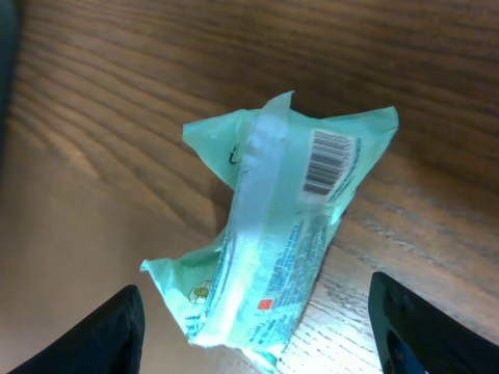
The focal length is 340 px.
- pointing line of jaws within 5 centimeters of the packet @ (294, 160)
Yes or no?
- yes
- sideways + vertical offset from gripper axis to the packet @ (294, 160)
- right by 1.7 centimeters, up by 3.0 centimeters
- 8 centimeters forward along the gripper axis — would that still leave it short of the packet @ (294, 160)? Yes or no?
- no
